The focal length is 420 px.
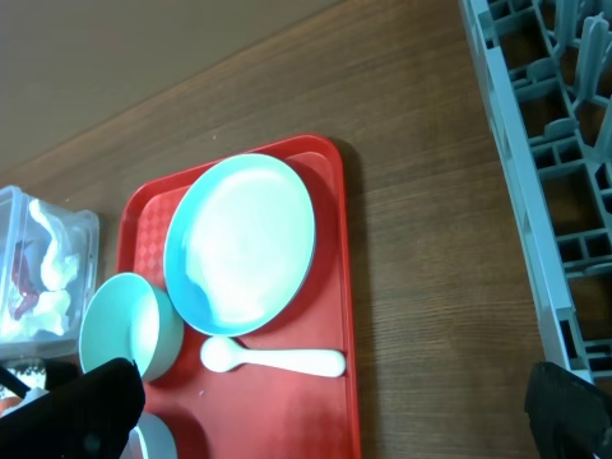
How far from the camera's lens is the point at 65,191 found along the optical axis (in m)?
0.633

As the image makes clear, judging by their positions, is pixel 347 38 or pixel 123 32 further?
pixel 123 32

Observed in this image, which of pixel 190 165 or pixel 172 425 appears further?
pixel 190 165

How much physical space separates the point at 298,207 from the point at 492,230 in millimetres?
178

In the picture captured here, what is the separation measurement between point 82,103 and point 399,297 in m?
0.515

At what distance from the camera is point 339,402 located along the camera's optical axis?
1.116 feet

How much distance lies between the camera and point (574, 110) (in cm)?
29.2

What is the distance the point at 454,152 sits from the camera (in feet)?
1.139

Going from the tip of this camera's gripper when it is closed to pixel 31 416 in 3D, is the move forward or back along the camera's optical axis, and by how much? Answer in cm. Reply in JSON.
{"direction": "back", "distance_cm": 2.7}

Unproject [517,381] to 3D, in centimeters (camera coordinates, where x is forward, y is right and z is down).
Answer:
(28.1, 14.9, 10.7)

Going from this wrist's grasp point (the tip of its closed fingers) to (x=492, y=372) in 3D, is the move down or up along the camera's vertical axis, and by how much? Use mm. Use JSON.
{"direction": "down", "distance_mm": 69}

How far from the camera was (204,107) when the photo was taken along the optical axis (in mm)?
524

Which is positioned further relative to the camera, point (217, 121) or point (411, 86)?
point (217, 121)

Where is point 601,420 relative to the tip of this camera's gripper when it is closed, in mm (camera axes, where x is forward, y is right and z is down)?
(-28, 44, -2)

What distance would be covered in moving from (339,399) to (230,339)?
4.81 inches

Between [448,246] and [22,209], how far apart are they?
18.35 inches

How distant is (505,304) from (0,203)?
1.874 ft

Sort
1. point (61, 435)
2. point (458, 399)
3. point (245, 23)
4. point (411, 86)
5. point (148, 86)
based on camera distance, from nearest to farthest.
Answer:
1. point (61, 435)
2. point (458, 399)
3. point (411, 86)
4. point (245, 23)
5. point (148, 86)

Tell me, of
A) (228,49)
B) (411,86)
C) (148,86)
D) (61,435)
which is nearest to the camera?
(61,435)

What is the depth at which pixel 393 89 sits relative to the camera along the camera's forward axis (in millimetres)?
393

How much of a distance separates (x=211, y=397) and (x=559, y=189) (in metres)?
0.355

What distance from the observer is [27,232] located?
1.599 feet

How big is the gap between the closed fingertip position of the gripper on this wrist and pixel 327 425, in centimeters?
27.6

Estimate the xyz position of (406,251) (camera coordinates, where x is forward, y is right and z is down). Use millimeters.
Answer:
(346, 85, 19)

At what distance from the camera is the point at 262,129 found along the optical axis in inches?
18.36

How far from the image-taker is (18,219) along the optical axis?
0.479m

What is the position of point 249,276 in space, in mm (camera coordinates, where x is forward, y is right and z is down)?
(417, -56, 46)
